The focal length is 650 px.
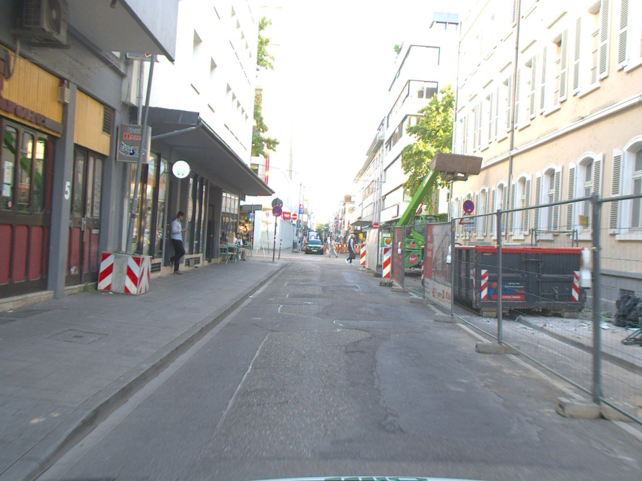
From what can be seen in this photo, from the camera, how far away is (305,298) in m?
16.0

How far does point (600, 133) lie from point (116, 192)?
12.2 meters

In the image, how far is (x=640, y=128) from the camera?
14791 millimetres

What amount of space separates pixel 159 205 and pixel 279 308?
19.0 ft

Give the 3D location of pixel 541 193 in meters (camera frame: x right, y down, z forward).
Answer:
(7.27, -1.46, 21.14)

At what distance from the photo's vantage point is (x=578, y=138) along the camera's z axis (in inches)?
726

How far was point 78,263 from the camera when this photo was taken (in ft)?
41.4

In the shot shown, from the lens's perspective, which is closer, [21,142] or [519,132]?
[21,142]

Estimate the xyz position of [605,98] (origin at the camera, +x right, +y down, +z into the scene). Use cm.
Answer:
(745, -354, 1669)

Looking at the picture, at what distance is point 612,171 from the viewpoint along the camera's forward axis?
16.1 meters

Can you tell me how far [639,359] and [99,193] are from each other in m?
10.4

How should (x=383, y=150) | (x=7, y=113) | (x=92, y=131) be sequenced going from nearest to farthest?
1. (x=7, y=113)
2. (x=92, y=131)
3. (x=383, y=150)

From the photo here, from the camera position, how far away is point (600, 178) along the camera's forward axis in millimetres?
16642

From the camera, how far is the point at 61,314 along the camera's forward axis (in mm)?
9828

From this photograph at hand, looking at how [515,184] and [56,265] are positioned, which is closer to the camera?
[56,265]

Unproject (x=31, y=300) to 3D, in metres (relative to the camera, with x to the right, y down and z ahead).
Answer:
(-4.53, 0.89, 10.30)

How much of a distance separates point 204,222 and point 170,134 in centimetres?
888

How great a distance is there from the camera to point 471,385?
23.0 feet

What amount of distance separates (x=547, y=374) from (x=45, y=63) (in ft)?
28.1

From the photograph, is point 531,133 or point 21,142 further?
point 531,133

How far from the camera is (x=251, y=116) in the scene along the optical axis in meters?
35.8

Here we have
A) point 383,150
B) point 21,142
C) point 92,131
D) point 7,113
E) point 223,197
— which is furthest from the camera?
point 383,150

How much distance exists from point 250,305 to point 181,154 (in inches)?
279
